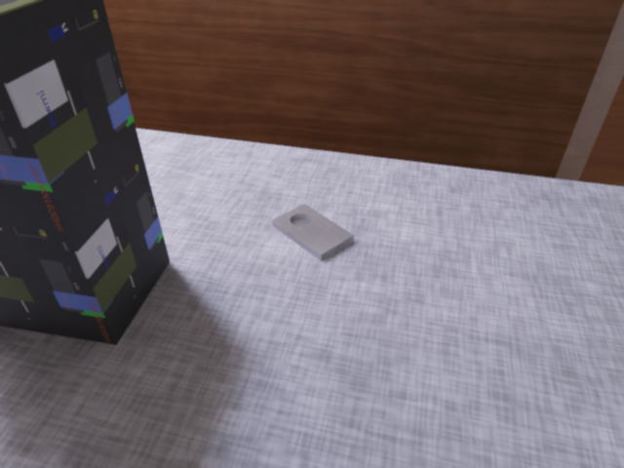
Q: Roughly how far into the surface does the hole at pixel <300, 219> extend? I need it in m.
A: 0.006 m
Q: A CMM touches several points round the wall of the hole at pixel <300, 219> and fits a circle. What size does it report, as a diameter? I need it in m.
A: 0.023 m
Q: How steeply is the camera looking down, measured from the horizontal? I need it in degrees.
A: 39 degrees
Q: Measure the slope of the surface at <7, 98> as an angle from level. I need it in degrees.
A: 90 degrees
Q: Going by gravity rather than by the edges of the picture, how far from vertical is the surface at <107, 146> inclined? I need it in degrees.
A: 0 degrees
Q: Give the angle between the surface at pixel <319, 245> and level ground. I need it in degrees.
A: 1 degree
